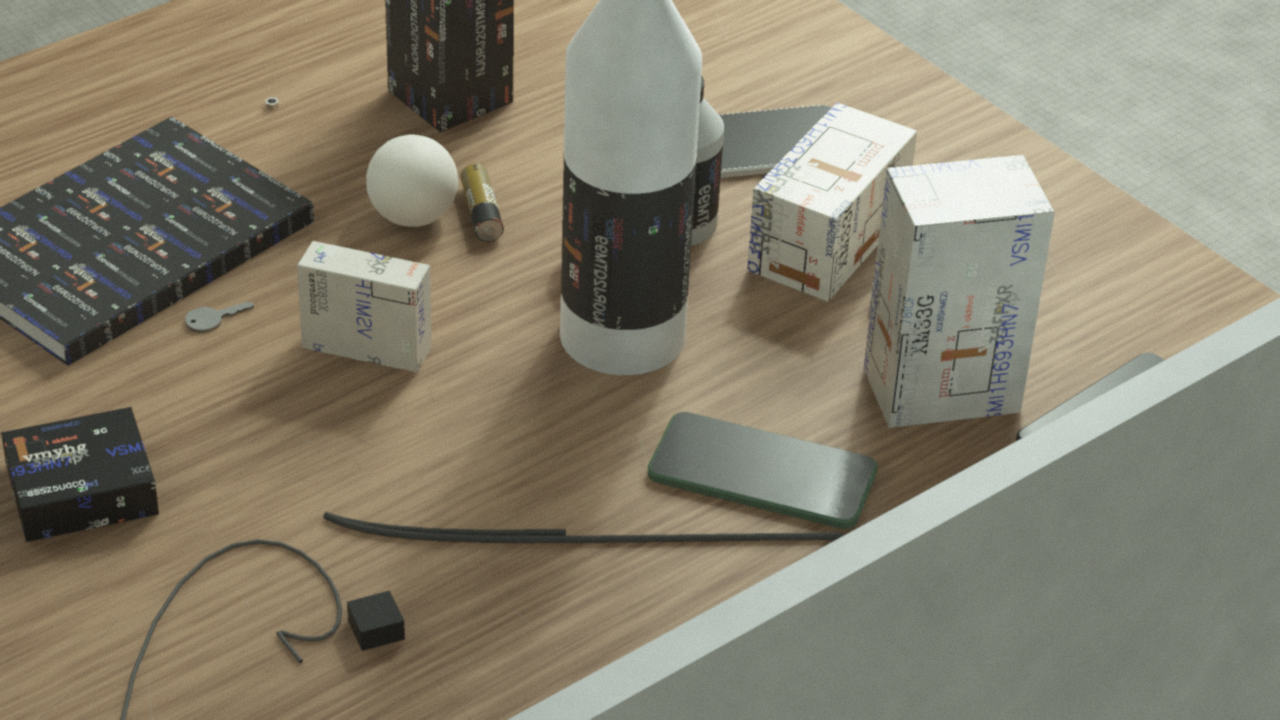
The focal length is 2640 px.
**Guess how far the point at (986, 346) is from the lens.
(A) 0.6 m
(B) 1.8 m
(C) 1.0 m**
B

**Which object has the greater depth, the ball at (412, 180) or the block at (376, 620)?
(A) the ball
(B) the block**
A

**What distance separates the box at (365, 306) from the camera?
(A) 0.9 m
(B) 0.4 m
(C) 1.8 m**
C

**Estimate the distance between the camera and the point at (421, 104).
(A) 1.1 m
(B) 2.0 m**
B

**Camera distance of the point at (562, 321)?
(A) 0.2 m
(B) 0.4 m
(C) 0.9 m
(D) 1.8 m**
D

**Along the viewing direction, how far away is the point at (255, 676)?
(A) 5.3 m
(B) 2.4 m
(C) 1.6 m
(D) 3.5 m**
C

